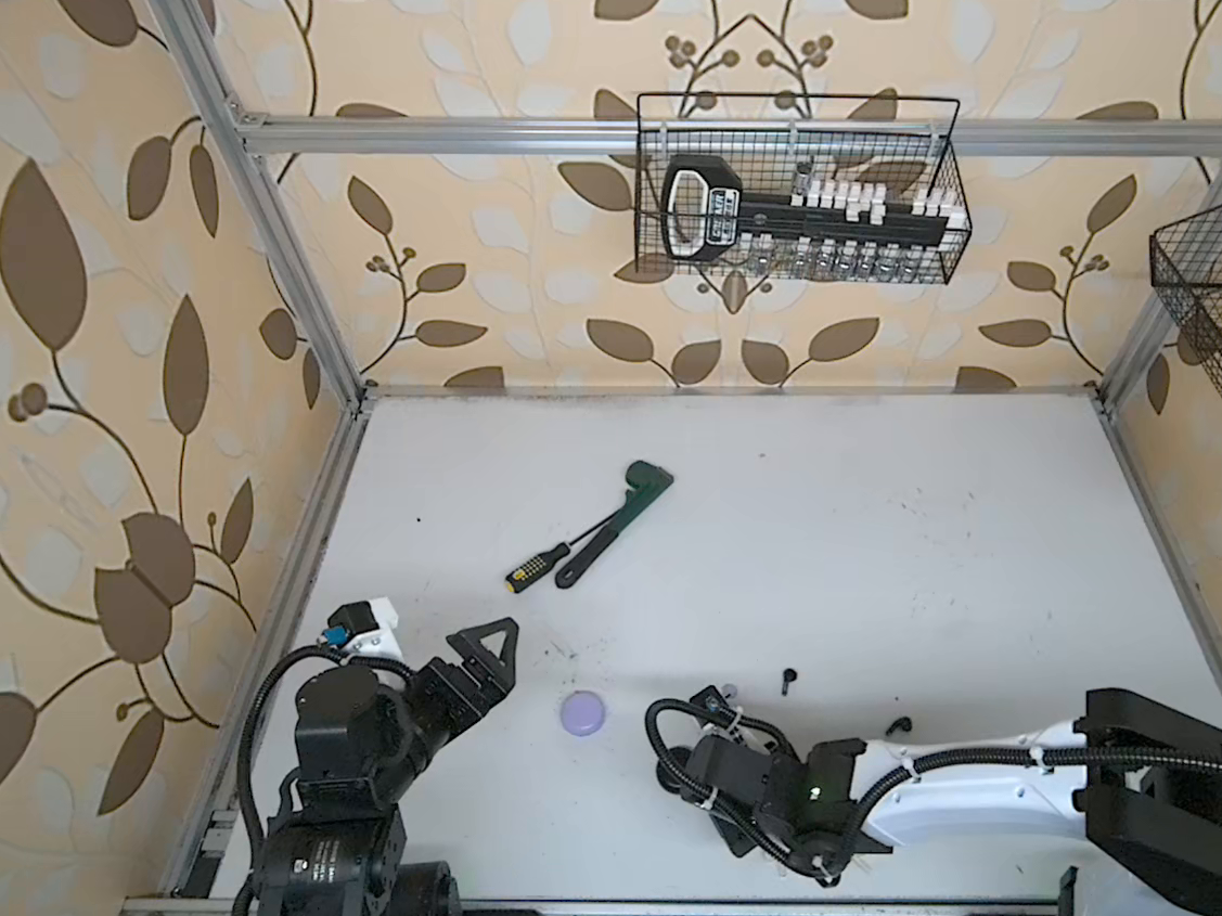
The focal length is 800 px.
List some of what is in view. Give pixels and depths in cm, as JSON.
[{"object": "black yellow screwdriver", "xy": [537, 565], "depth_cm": 100.8}, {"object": "green pipe wrench", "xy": [648, 482], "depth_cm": 109.7}]
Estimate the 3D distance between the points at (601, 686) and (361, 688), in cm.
40.6
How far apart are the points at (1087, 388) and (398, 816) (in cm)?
114.6
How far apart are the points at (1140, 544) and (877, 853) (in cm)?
68.7
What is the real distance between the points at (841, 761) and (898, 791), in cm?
6.1
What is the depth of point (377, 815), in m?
0.568
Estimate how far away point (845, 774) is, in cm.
60.5
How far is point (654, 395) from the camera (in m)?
1.236
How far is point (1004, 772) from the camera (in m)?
0.504
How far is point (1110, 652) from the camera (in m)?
0.955
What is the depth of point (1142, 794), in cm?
51.7
